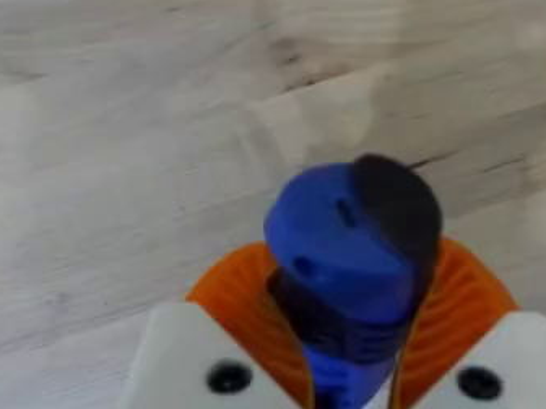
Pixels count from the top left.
(1) Can you measure the surface at (462, 206) to the surface at (77, 192)?
Solution: 216 mm
(2) Depth of the surface at (314, 103) from the viewer?
Solution: 323 mm
(3) How far away does the surface at (462, 206) sit from the point where this was shot?
Solution: 327 mm
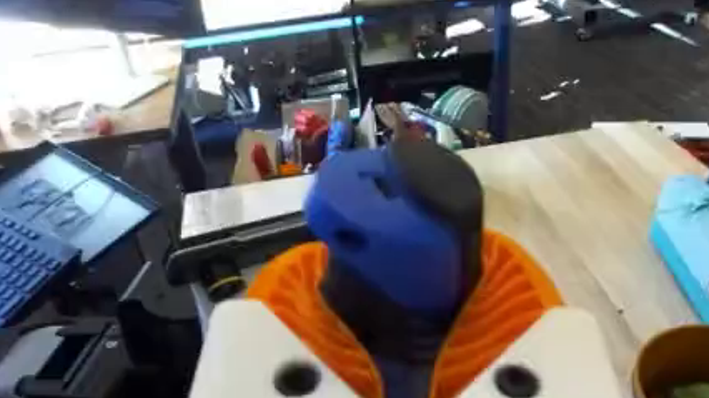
(4) Can you measure the surface at (661, 55) to the surface at (576, 139)?
Solution: 2847 mm
(5) Depth of the surface at (661, 55) from the viewer?
Solution: 3454 mm
(6) How far away does the surface at (29, 303) sit from the point where this was shot?
Solution: 809 mm
